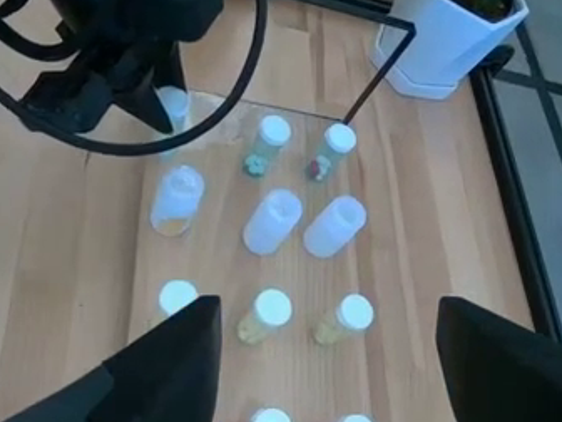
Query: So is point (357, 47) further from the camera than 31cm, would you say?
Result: yes
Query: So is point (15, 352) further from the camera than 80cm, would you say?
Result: no
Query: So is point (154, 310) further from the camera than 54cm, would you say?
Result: no
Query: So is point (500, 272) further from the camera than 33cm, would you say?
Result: yes
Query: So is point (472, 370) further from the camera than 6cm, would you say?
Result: yes
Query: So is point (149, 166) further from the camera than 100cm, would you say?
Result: no
